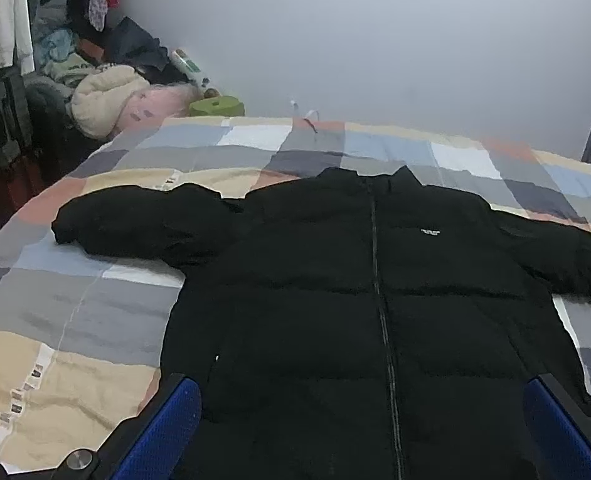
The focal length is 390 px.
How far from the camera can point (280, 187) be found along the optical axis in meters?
0.780

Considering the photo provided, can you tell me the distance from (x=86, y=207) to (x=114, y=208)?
0.086m

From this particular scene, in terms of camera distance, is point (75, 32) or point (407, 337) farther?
point (75, 32)

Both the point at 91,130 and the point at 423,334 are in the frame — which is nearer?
the point at 423,334

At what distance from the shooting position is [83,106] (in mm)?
1708

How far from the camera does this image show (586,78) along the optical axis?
5.336ft

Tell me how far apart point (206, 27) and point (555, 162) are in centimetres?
184.0

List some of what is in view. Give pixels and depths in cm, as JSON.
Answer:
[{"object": "black puffer jacket", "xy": [370, 320], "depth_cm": 50.7}, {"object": "checked bedspread", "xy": [50, 345], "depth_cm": 52.6}]

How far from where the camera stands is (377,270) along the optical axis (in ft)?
1.974

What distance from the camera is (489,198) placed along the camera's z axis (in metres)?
0.843

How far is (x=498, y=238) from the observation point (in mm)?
645

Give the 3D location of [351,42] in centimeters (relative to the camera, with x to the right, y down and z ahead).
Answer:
(25.4, -104.1, 183.6)

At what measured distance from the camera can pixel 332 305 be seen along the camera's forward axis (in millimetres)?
536

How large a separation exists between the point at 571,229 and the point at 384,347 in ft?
1.598

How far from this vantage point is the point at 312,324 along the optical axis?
1.652ft

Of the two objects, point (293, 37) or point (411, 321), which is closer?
point (411, 321)

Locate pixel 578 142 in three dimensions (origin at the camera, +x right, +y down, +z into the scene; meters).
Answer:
(1.698, -0.639, 1.865)

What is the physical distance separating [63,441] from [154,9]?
2181mm
